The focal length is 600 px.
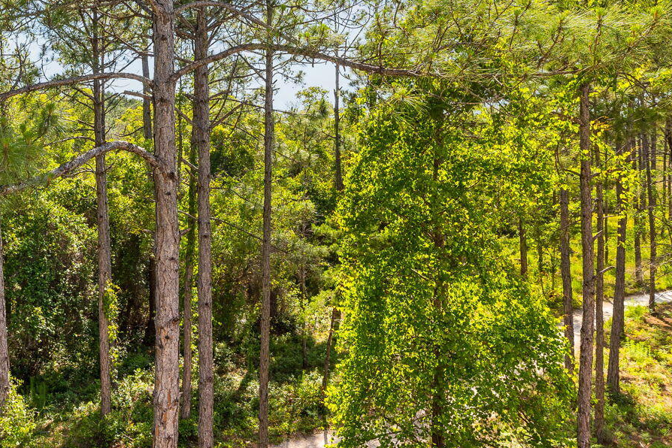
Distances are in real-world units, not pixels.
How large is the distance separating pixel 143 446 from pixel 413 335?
21.8ft

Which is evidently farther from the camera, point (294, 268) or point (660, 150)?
point (660, 150)

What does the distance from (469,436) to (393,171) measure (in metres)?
3.07

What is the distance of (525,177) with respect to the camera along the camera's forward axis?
26.9 feet

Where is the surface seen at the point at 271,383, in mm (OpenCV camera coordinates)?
(-1704, 3770, 15341)

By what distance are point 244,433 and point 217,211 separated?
451 centimetres

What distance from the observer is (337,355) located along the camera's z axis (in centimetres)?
1621

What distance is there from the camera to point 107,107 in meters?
10.1

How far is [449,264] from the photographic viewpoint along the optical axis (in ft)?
26.3

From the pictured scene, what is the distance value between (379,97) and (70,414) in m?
9.64

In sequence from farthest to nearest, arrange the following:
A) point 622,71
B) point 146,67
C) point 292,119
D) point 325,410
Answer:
point 325,410
point 292,119
point 146,67
point 622,71

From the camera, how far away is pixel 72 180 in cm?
1487

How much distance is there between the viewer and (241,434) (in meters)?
12.9

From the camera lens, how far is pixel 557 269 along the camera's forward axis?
919 inches

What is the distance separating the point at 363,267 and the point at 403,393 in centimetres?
152

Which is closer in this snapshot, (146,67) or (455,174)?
(455,174)

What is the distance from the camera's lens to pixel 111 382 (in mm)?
13725

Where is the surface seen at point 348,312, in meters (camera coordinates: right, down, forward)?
(0.06, 1.15, 8.79)

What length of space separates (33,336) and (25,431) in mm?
7499

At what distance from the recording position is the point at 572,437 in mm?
8702

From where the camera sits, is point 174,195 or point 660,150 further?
point 660,150

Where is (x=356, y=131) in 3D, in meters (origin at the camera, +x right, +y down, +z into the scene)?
(0.21, -1.27, 8.37)

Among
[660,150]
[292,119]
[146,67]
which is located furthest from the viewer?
[660,150]
